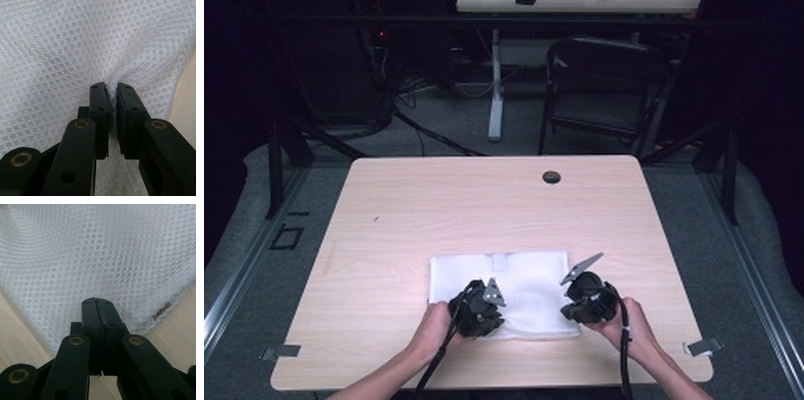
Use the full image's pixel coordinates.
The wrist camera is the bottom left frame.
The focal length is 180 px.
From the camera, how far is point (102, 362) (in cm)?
7.4

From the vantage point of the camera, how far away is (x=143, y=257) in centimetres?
10.6

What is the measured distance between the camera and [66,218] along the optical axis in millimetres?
123

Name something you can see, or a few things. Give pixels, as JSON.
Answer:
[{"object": "mesh cloth", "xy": [103, 249]}]

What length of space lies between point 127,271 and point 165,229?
33 mm

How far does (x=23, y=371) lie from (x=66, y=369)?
14 mm

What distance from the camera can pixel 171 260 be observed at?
105 millimetres

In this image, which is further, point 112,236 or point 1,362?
point 1,362

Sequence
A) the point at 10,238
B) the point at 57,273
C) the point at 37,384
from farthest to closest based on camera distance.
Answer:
the point at 10,238 > the point at 57,273 > the point at 37,384

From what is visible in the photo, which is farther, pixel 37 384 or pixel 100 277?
pixel 100 277

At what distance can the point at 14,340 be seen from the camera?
13.0cm

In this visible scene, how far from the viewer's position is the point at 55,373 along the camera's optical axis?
0.049 m

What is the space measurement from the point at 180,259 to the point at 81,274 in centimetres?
5.7

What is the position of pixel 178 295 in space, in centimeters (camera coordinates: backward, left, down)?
(-12.1, -5.2, -0.4)

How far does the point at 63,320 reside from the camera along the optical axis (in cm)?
10.2

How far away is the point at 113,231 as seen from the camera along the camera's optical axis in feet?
0.345

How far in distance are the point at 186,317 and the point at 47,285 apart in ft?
0.326

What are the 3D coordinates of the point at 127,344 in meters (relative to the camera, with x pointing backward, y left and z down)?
(-0.066, -0.010, 0.015)
